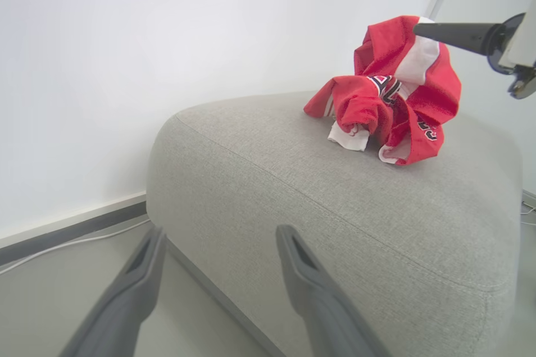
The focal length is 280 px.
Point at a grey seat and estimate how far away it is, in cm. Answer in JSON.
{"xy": [316, 185], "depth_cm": 33.8}
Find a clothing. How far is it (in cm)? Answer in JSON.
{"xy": [395, 95], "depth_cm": 35.7}
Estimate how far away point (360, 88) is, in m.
0.351
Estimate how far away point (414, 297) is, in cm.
26.5
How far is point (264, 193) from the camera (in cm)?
35.7
